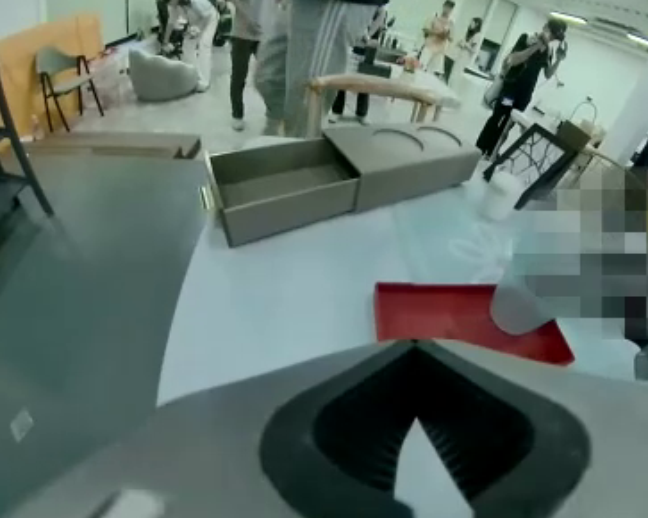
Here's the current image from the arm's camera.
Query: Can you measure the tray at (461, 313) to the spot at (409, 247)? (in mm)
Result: Approximately 101 millimetres
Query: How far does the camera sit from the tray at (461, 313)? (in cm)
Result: Approximately 24.8 centimetres
